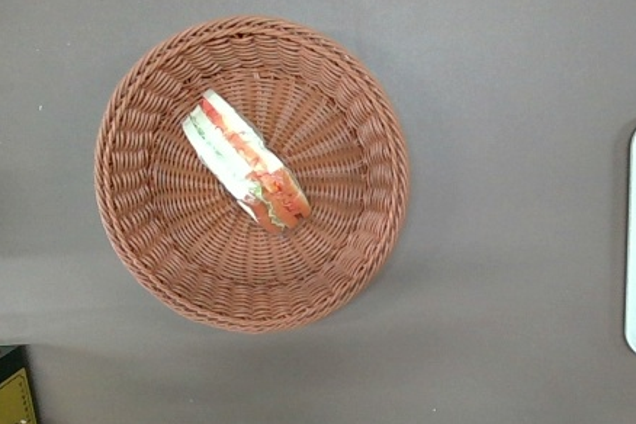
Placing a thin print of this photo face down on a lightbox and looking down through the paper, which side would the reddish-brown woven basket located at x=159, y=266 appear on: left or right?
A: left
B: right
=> B
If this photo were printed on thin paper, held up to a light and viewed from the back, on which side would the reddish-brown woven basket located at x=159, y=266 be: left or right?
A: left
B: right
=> B
